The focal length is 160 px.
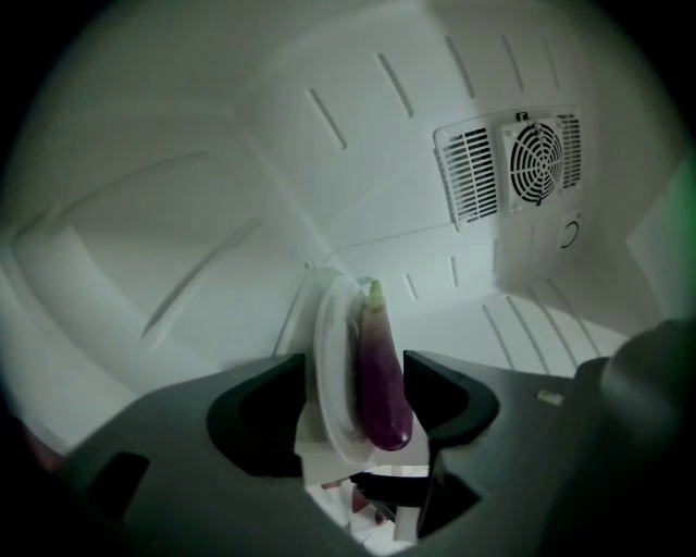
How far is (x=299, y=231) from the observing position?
152 mm

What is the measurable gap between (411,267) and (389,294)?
53 millimetres

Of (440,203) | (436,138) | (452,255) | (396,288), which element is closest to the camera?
(436,138)

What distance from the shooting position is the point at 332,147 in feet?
0.375

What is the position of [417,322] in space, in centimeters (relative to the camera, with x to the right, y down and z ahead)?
(10.3, 7.1, 24.5)

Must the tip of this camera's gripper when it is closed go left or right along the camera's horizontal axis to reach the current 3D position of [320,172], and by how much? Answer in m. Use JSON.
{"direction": "left", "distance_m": 0.036}

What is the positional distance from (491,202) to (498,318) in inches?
5.97

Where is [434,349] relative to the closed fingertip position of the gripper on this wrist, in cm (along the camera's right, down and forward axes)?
(10.7, 4.7, 9.4)

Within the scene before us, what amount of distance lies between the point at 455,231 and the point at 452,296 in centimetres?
10.9

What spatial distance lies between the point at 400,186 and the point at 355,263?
99 millimetres

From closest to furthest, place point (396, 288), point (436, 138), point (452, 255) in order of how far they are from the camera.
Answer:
point (436, 138)
point (452, 255)
point (396, 288)

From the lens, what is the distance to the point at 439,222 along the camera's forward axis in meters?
0.154

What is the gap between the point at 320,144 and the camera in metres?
0.112

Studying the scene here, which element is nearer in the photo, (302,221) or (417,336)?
(302,221)

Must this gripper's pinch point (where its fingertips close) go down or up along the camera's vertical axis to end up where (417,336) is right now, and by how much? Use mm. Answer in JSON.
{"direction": "down", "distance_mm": 36}

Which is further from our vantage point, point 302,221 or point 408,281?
point 408,281

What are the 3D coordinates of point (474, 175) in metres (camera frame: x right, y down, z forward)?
(0.114, -0.095, 0.116)

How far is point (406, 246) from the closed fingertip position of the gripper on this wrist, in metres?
0.123

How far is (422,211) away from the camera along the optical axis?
148 mm

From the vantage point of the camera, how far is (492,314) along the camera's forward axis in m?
0.185

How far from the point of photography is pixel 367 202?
5.78 inches

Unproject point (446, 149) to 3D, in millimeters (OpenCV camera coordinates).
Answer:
(80, -109, 107)

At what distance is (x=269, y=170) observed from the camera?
0.407ft

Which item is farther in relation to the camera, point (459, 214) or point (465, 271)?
point (465, 271)

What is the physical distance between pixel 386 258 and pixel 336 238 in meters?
0.062

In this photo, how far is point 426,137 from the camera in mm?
103

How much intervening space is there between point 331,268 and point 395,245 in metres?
0.077
